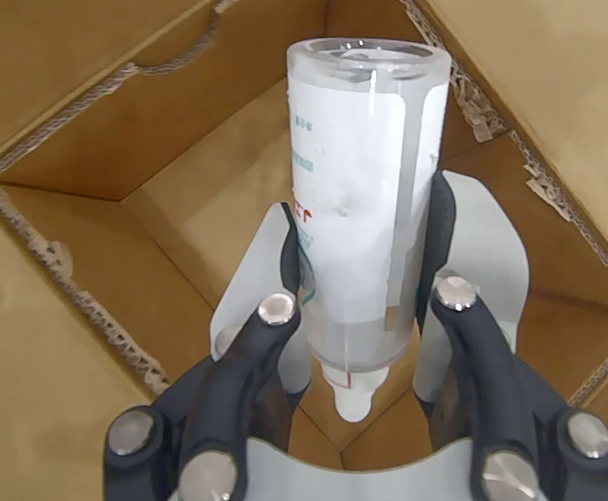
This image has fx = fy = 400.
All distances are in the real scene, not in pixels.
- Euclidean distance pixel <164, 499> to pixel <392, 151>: 7 cm
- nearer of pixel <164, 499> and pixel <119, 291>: pixel <164, 499>
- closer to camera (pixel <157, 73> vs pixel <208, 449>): pixel <208, 449>
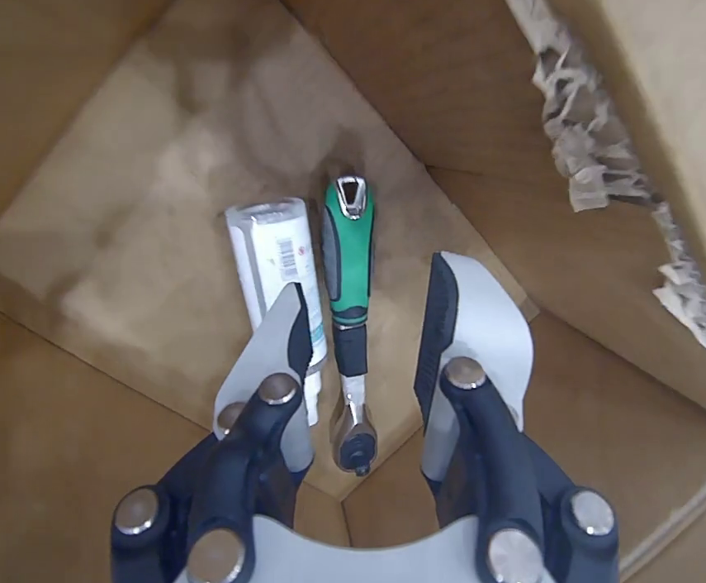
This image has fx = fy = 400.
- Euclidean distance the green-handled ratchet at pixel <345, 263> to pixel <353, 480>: 19 cm
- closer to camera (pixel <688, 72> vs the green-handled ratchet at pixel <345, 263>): pixel <688, 72>
